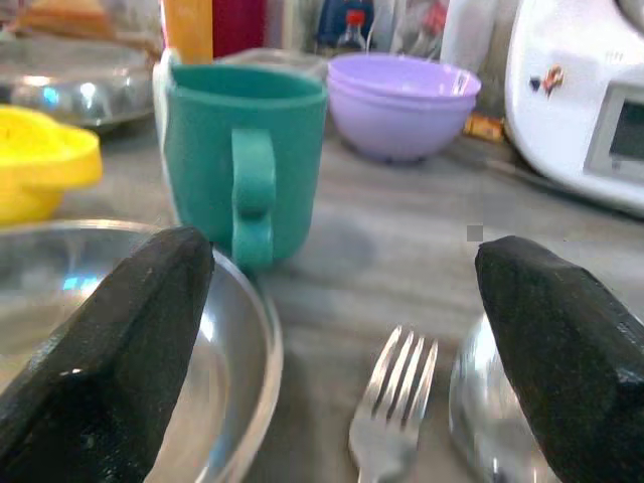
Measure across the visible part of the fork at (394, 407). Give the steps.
Physical size: about 2.3 cm
Opposite edges: (361, 400), (423, 414)
Size in the image = sqrt((423 - 361)^2 + (414 - 400)^2) = 64 px
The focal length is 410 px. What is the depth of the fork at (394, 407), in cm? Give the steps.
Distance from the camera = focal length * physical size / size in the image = 410 * 2.3 / 64 = 14.7 cm
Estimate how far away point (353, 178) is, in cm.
33.3
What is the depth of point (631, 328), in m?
0.061
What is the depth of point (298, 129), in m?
0.170
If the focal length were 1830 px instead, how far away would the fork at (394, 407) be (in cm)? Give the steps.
Distance from the camera = focal length * physical size / size in the image = 1830 * 2.3 / 64 = 65.8 cm
